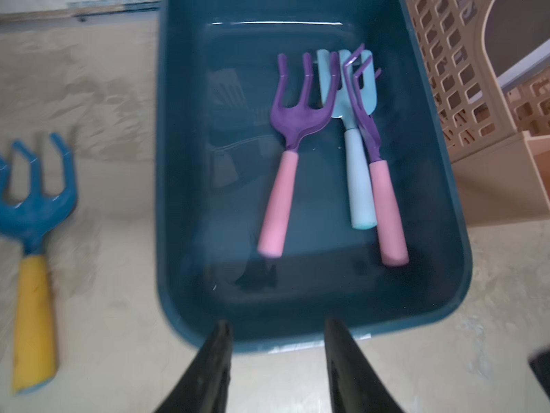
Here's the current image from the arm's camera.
Prompt: What's the z-distance of pixel (335, 234) from the camera (cm)?
Response: 23.8

Prompt: Is pixel (167, 186) more in the foreground than pixel (270, 128)?
Response: Yes.

Prompt: From where this photo was taken, how far away is pixel (406, 372) (cm)?
Response: 22.6

Prompt: need distance pixel (270, 128) to pixel (406, 372)
[cm]
Response: 27.0

